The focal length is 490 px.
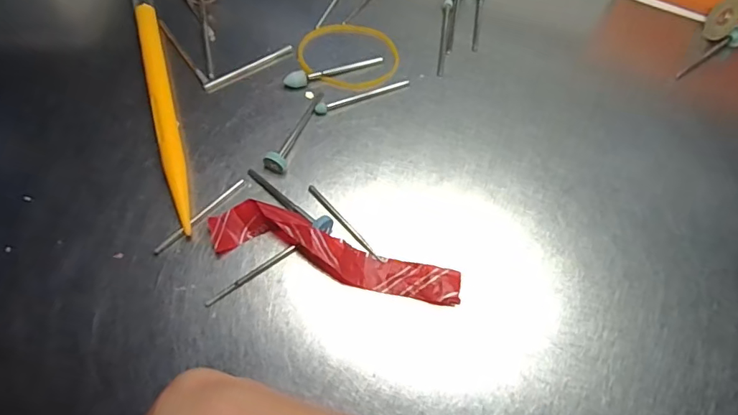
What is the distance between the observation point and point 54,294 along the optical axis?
182mm

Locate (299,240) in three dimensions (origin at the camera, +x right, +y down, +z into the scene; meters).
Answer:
(-0.026, 0.012, 0.179)

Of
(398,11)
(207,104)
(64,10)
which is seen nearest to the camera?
(207,104)

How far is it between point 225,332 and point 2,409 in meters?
0.079

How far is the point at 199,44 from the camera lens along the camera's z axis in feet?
0.735

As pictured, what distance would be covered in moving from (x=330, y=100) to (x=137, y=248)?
0.100m

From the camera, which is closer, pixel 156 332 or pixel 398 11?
pixel 156 332

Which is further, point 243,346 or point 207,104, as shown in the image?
point 207,104

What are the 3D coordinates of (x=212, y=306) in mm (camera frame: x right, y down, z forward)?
(-58, 37, 180)

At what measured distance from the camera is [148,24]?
8.82 inches

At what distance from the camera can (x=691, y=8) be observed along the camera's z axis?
0.253 m

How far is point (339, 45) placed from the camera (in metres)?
0.234

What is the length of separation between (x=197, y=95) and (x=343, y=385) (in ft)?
0.462

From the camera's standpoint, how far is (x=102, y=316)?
17.9cm

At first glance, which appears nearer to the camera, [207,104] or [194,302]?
[194,302]

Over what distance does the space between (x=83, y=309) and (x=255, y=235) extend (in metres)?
0.068

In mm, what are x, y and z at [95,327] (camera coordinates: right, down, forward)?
(-100, 44, 178)

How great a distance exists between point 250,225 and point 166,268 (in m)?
0.035

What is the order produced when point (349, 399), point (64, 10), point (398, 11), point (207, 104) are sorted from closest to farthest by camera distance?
point (349, 399), point (207, 104), point (64, 10), point (398, 11)

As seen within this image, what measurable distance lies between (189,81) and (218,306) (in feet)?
0.345

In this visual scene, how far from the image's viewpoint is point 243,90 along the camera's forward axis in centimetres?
22.1

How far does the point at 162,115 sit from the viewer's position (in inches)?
8.02

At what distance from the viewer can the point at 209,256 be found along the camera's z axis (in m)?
0.187
